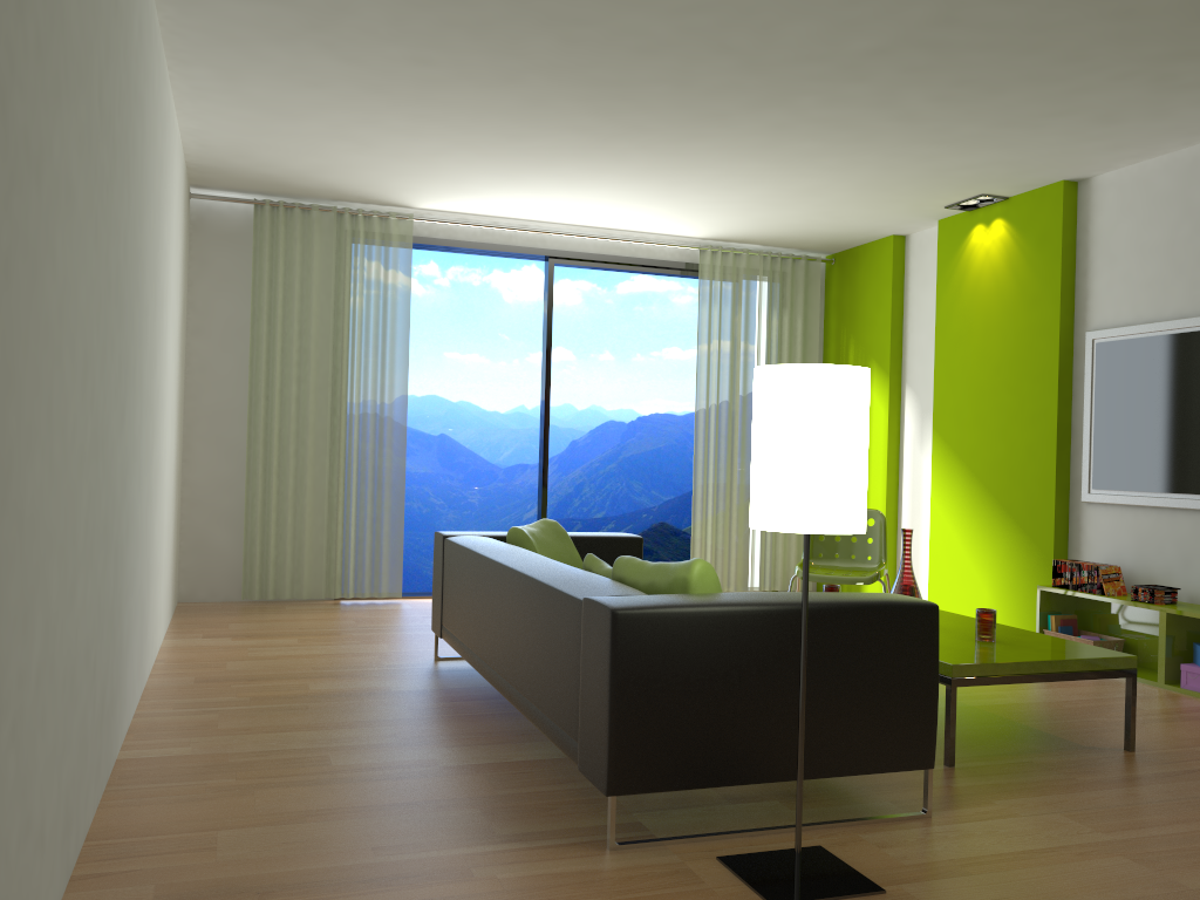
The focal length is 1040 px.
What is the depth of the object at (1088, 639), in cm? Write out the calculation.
Edge pixels: (1041, 630), (1123, 647)
Physical span ~ 44.5 cm
Span in pixels = sqrt((1123 - 1041)**2 + (647 - 630)**2) = 84 px
Depth = focal length * physical span / span in pixels = 1040 * 44.5 / 84 = 551.0 cm
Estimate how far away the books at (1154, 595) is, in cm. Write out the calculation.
Edge pixels: (1129, 591), (1177, 597)
Physical span ~ 23.6 cm
Span in pixels = sqrt((1177 - 1129)**2 + (597 - 591)**2) = 48 px
Depth = focal length * physical span / span in pixels = 1040 * 23.6 / 48 = 511.3 cm
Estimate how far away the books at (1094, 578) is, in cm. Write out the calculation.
Edge pixels: (1052, 573), (1123, 582)
Physical span ~ 38.0 cm
Span in pixels = sqrt((1123 - 1052)**2 + (582 - 573)**2) = 72 px
Depth = focal length * physical span / span in pixels = 1040 * 38.0 / 72 = 548.9 cm
